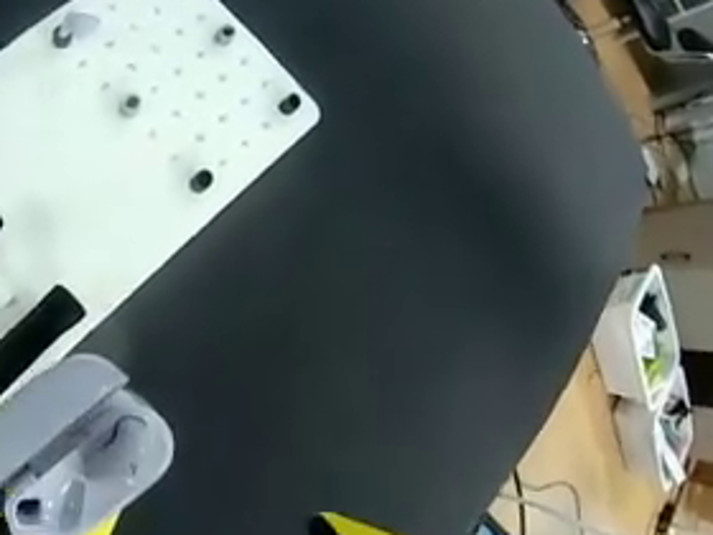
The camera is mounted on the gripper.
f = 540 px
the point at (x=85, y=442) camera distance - 11.2 cm
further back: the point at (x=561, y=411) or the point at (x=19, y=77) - The point at (x=561, y=411)
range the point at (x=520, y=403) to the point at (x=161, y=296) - 31.3 cm
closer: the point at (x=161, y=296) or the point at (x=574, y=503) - The point at (x=161, y=296)
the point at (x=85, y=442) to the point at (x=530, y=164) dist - 44.4 cm
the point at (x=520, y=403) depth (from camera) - 44.2 cm
